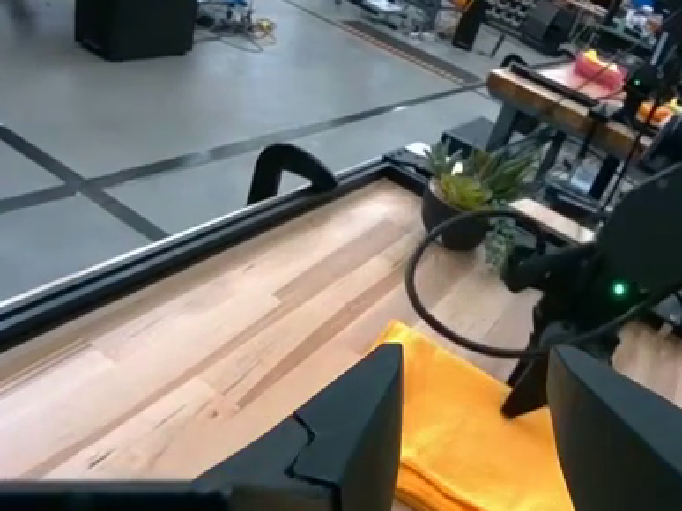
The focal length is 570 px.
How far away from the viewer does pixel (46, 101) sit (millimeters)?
2693mm.

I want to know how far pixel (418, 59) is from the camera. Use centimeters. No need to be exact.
512cm.

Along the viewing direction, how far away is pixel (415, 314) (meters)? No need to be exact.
0.55m.

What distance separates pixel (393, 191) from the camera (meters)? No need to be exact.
0.76m.

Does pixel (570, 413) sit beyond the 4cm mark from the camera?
Yes.

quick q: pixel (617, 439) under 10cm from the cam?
Yes.

